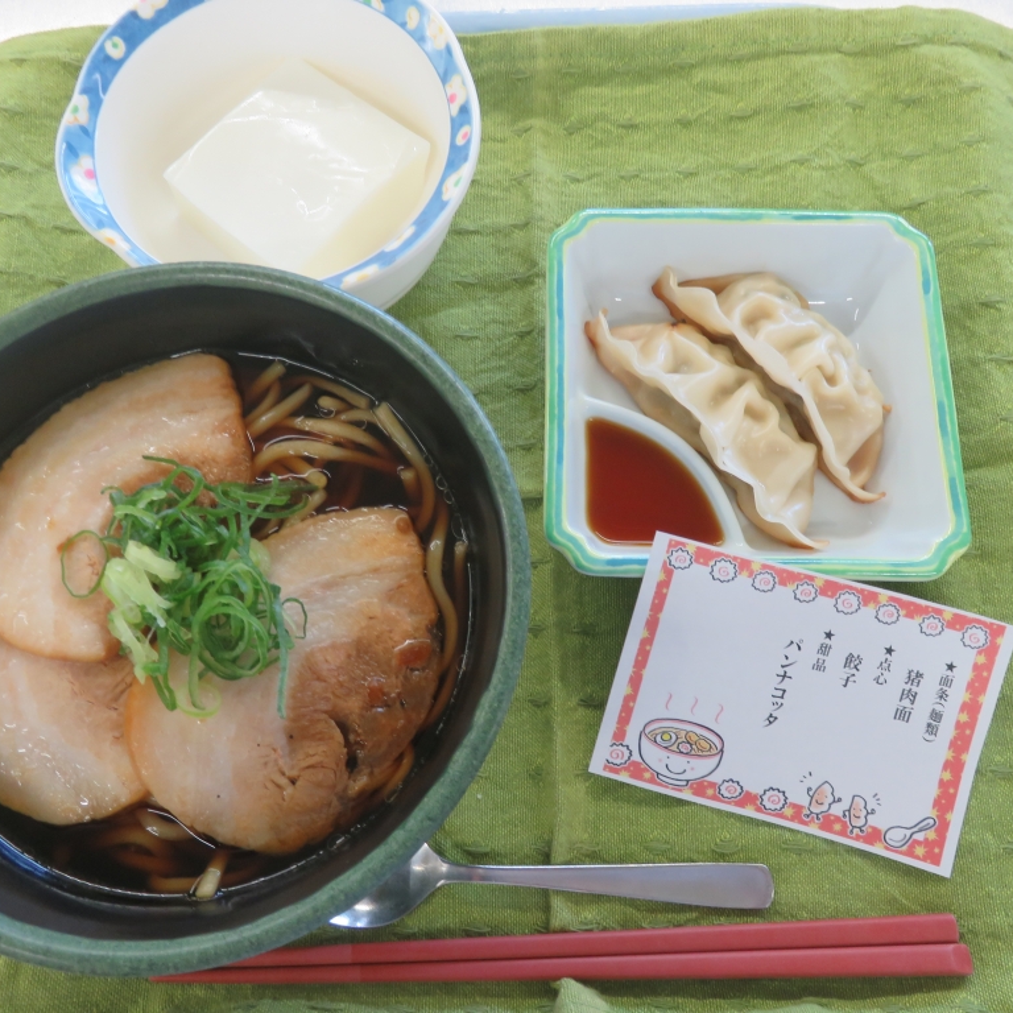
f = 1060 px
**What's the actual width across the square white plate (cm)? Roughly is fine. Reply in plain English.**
Somewhere near 13 cm.

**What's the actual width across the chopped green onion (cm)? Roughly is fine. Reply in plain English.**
Somewhere near 6 cm.

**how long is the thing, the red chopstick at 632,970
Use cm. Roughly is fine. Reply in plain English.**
22 cm end to end.

